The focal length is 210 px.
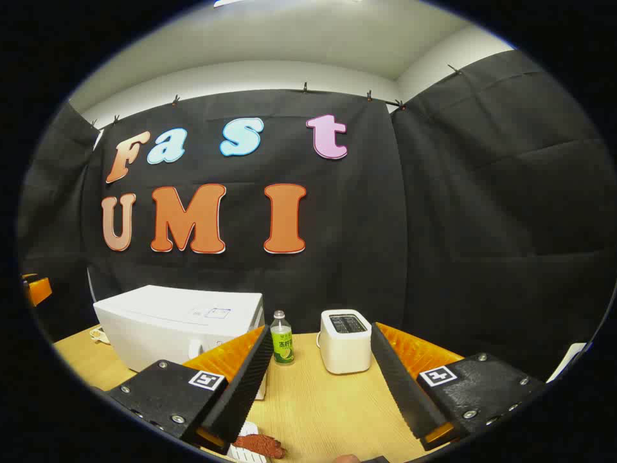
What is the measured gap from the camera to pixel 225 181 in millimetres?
811

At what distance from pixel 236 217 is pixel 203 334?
1.919 feet

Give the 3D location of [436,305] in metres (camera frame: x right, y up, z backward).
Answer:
(0.543, -0.358, -0.702)

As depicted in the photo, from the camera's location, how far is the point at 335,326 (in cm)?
50.8

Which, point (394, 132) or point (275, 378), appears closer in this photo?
point (275, 378)

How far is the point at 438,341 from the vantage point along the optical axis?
2.074 ft

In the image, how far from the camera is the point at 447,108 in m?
0.661

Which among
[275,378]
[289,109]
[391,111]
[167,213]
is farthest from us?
[391,111]

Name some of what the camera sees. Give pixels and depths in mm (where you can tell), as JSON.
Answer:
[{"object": "white dish", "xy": [243, 454]}, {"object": "white toaster", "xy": [346, 341], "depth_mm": 432}, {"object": "small bottle", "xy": [281, 339], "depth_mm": 497}]

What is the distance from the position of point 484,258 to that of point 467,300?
195mm

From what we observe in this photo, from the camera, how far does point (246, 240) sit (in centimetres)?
81.2

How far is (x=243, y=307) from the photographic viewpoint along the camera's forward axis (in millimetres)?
469

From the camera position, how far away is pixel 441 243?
743 millimetres

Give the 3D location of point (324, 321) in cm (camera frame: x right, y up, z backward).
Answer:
(4.4, -30.1, -55.2)

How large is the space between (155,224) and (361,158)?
1.039 meters

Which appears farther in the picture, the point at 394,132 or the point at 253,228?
the point at 394,132

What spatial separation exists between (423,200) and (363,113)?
26.67 inches

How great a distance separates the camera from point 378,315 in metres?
0.858
